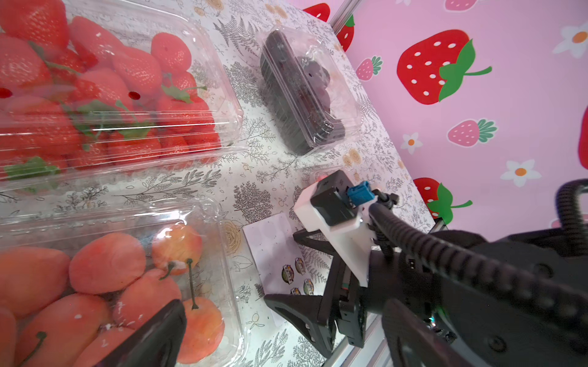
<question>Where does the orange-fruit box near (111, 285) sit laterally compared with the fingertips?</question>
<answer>12.5 cm to the left</answer>
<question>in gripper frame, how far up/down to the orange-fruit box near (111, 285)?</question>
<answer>3.5 cm down</answer>
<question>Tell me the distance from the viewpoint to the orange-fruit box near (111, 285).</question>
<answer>14.6 cm</answer>
